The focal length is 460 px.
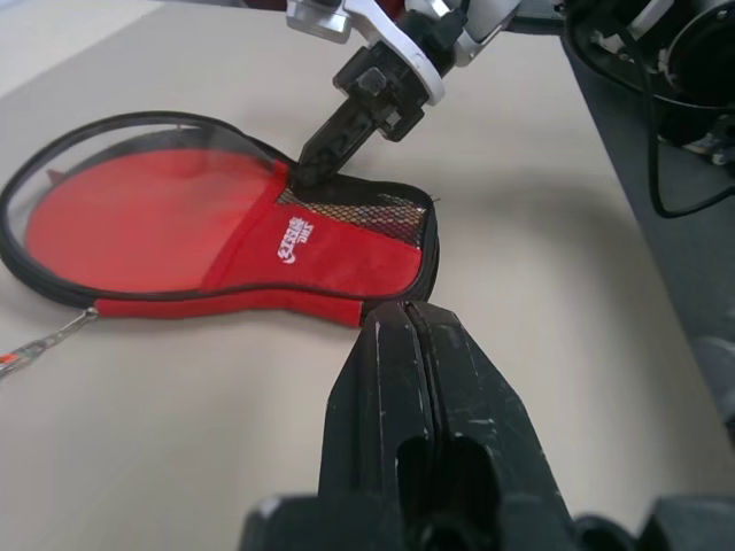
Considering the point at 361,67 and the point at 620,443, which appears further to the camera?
the point at 361,67

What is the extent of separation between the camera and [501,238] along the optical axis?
308 mm

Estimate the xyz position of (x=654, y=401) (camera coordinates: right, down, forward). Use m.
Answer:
(0.144, 0.062, 0.227)

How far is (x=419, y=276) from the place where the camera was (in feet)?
0.873

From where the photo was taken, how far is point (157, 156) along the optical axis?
0.332 meters

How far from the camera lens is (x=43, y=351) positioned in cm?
23.3

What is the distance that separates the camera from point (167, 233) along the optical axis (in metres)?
0.285

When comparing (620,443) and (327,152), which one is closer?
(620,443)

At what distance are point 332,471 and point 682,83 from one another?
14.42 inches

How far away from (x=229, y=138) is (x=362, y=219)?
128 mm

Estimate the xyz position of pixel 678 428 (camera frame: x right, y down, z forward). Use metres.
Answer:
(0.150, 0.073, 0.217)

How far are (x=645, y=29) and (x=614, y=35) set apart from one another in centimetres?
1.7

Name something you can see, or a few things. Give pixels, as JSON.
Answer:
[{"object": "table tennis paddle", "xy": [137, 211]}]

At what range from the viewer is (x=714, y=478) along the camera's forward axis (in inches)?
7.93

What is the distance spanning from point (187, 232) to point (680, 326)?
0.300m

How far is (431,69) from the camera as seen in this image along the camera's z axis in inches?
10.57

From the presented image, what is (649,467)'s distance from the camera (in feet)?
0.667

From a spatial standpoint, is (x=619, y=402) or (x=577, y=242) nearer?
(x=619, y=402)
